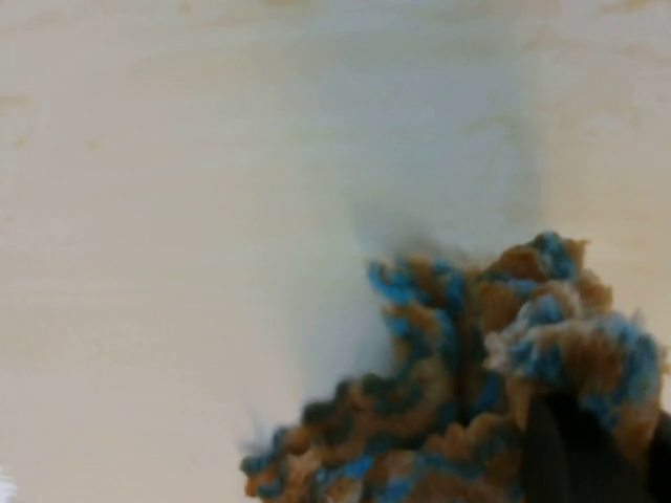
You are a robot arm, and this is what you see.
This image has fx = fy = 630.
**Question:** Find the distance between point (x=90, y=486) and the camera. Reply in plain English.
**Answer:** 7.4 inches.

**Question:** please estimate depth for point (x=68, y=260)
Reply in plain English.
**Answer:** It's roughly 7.4 inches from the lens.

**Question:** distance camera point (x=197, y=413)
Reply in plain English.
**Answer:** 7.2 inches, roughly.

